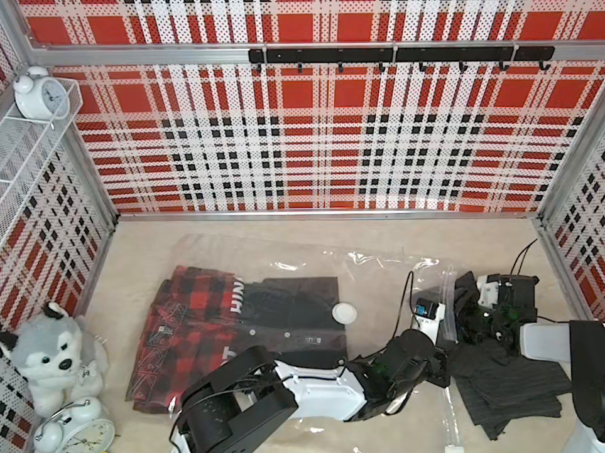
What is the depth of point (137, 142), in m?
1.112
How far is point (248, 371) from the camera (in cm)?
53.6
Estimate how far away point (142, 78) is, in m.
0.973
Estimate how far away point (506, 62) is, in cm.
91.0
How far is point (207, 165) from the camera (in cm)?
117.4
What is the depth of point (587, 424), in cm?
52.8
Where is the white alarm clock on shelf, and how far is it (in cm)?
(38, 95), 81.0 cm
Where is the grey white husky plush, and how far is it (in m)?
(61, 361), 0.785 m
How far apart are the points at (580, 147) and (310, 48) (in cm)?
67.7
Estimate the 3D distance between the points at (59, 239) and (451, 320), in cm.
87.8
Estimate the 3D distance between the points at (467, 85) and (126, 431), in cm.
99.9
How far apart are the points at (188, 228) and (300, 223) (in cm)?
30.0
